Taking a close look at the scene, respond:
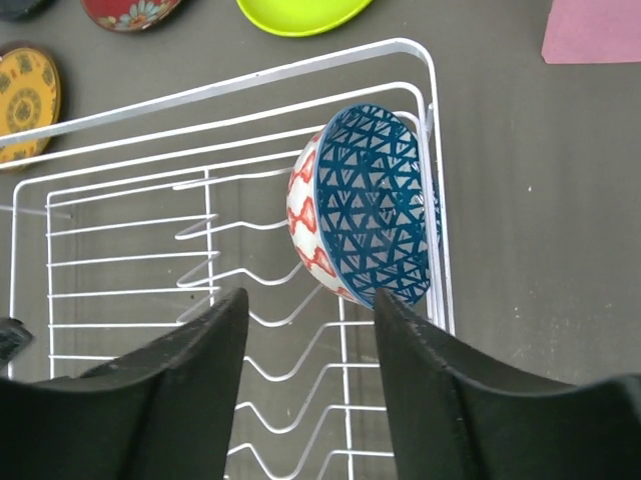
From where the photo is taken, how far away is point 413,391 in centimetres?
9.3

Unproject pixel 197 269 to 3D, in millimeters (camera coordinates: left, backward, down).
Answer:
(109, -350, 23)

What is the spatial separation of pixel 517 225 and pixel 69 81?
1.538ft

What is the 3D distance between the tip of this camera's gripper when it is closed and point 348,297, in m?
0.054

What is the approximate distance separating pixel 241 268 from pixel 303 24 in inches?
8.41

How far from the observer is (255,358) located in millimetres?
328

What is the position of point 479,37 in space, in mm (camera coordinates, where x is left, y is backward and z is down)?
(-118, -289, -153)

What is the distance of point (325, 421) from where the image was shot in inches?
11.98

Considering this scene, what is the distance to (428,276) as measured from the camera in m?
0.244

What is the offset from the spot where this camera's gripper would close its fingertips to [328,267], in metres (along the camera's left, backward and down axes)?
(-0.007, -0.039, -0.009)

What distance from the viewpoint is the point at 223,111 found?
357 mm

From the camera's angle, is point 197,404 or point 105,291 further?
point 105,291

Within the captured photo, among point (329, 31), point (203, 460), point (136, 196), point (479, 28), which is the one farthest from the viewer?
point (136, 196)

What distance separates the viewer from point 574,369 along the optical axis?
0.254m

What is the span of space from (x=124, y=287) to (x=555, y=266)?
368mm

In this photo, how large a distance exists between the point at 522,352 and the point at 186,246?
0.285 m

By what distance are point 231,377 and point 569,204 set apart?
0.821ft

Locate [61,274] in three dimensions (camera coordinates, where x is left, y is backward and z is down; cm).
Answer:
(27.0, -40.6, 3.3)

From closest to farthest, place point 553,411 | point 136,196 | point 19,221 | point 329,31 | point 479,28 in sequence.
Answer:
point 553,411
point 479,28
point 329,31
point 136,196
point 19,221

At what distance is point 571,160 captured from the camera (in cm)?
26.4

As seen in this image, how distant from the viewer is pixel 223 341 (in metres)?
0.110

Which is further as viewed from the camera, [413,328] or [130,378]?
[413,328]

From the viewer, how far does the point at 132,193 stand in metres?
0.383

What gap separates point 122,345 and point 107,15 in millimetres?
334

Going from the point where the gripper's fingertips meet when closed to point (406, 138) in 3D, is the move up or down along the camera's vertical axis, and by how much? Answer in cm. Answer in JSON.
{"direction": "up", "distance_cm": 8.6}

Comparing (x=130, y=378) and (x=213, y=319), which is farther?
(x=213, y=319)

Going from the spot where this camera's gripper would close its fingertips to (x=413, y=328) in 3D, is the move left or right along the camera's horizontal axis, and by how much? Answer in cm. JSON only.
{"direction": "right", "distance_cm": 2.8}
